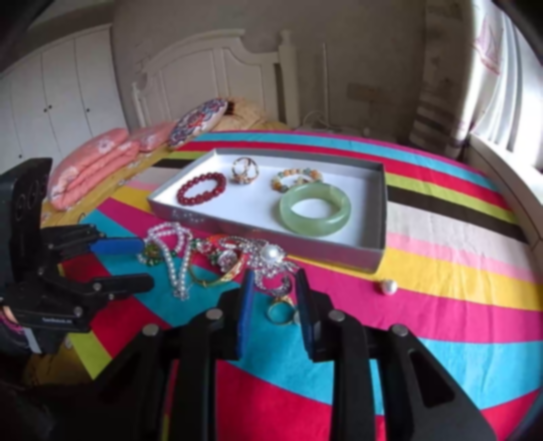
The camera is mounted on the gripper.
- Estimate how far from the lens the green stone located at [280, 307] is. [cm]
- 15.7 centimetres.
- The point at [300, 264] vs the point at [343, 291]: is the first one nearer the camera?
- No.
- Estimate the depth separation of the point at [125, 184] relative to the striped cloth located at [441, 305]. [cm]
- 26.4 centimetres.
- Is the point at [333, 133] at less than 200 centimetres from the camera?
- Yes.
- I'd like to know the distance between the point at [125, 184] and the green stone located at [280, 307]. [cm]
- 45.3 centimetres.
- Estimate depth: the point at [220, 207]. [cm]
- 26.5 centimetres.
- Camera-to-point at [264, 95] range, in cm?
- 103.9 centimetres.
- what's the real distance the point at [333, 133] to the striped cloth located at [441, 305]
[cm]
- 93.3 centimetres.
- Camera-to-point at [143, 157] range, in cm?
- 105.3 centimetres.
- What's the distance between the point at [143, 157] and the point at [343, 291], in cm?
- 131.7 centimetres.
